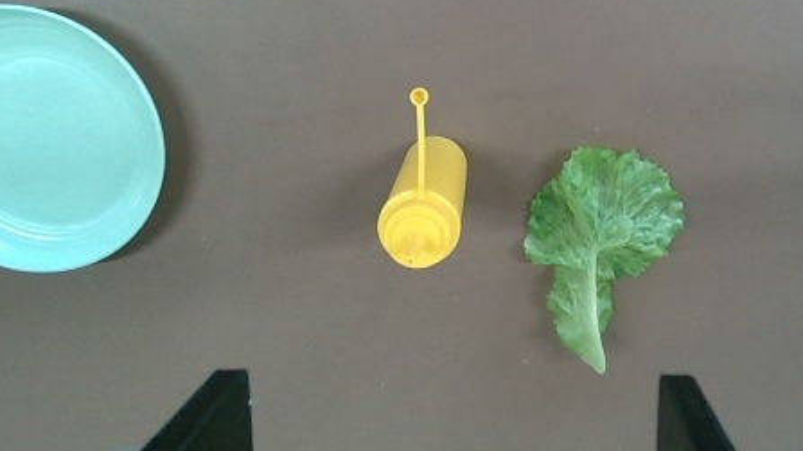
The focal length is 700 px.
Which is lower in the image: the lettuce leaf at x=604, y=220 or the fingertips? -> The fingertips.
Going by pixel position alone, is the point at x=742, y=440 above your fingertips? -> No.
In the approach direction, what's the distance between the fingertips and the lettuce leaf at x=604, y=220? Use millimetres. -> 363 millimetres.
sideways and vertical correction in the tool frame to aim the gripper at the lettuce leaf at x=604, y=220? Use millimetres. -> Right by 88 millimetres and down by 45 millimetres.
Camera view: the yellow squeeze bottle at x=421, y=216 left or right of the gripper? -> Left.
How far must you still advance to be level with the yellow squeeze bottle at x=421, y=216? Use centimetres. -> 22.4 centimetres.
